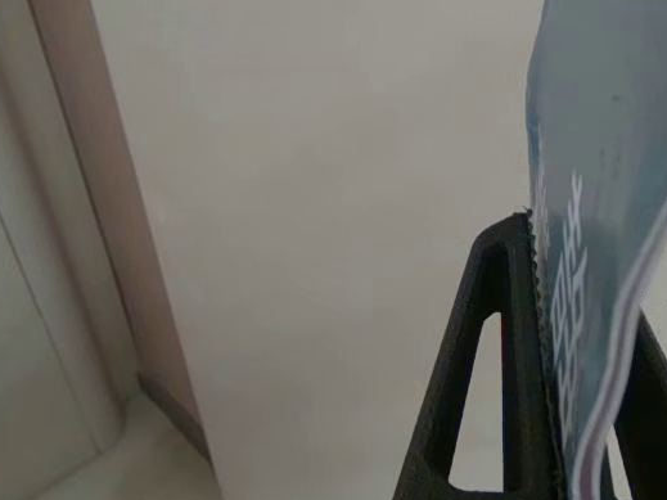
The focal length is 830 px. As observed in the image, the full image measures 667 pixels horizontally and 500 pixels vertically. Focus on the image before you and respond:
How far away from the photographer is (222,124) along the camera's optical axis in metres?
0.467

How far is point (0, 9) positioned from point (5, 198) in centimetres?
18.2

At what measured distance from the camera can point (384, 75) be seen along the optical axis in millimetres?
339

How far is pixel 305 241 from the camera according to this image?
457mm

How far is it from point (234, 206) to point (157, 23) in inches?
4.27

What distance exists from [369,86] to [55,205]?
26.63 inches

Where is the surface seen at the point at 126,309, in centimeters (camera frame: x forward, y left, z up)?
(108.9, 25.4, -7.7)

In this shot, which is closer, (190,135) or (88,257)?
(190,135)

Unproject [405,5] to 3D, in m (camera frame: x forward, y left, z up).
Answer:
(0.310, -0.027, 0.090)

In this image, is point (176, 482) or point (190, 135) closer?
point (190, 135)

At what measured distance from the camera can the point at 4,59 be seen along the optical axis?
83.9cm

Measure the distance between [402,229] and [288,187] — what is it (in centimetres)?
8.6

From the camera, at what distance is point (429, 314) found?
15.77 inches

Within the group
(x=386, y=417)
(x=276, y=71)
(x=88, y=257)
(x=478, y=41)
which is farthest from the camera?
(x=88, y=257)

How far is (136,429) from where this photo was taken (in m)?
1.183

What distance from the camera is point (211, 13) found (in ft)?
1.384

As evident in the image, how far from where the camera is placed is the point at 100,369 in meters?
1.090

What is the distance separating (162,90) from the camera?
507 millimetres

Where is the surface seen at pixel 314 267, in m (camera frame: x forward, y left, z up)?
(0.464, 0.009, -0.011)

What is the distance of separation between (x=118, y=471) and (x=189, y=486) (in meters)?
0.107

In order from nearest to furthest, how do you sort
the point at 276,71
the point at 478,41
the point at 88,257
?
the point at 478,41, the point at 276,71, the point at 88,257

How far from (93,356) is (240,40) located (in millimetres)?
744
